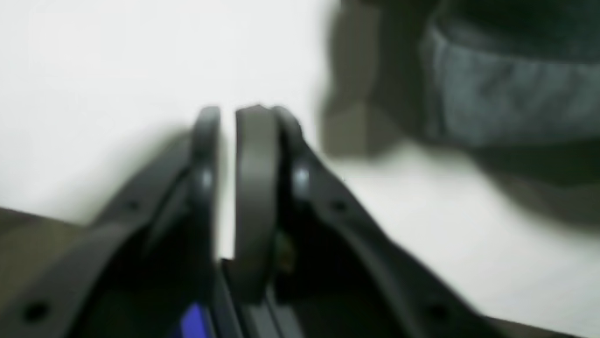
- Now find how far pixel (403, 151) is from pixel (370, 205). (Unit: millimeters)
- 21 mm
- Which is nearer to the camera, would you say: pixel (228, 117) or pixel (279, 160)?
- Pixel (279, 160)
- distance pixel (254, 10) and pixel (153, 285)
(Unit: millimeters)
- 69 mm
